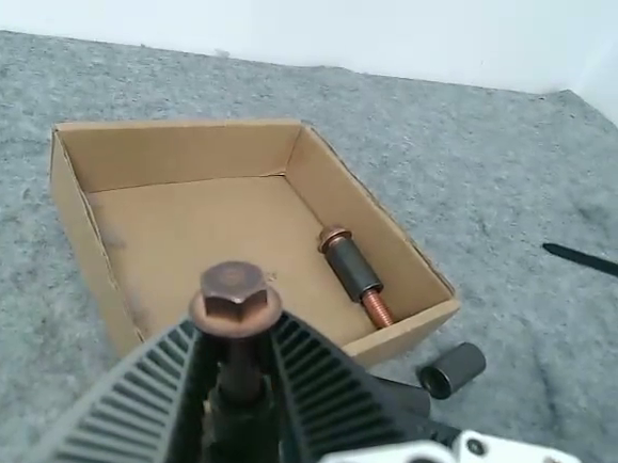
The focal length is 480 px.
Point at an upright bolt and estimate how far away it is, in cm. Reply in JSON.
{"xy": [235, 297], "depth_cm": 10.1}
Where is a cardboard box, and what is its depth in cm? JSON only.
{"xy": [177, 156], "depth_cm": 26.8}
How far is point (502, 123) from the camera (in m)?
0.536
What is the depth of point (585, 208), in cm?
44.8
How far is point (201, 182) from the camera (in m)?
0.294
